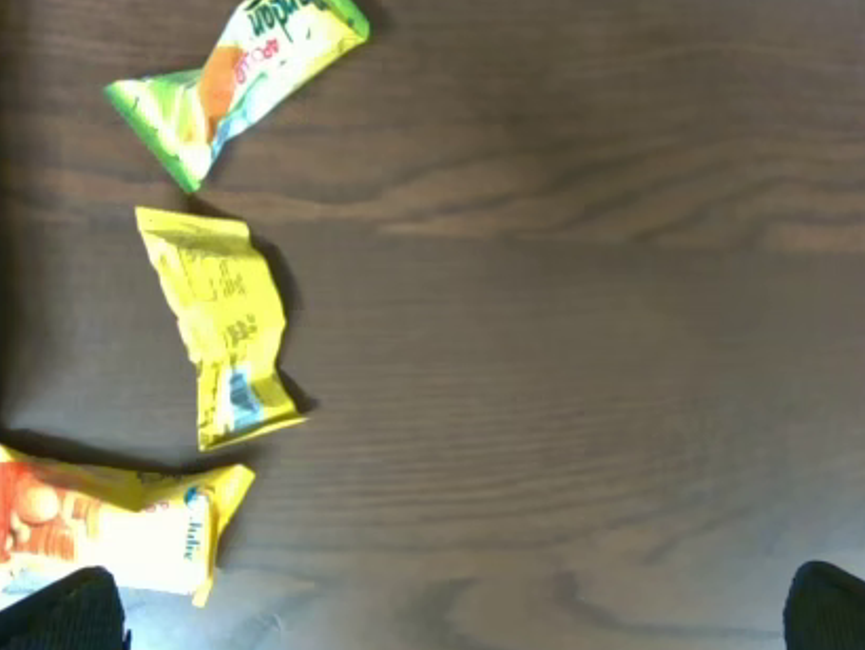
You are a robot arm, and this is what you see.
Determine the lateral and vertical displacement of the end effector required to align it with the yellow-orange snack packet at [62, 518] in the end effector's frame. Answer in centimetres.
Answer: Go 16.2 cm to the left and 10.7 cm down.
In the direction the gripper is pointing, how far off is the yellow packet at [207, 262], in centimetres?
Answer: Around 22.4 cm to go.
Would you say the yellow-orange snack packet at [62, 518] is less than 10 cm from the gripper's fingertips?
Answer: No.
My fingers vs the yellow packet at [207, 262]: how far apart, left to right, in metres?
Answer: Approximately 0.106 m to the left.
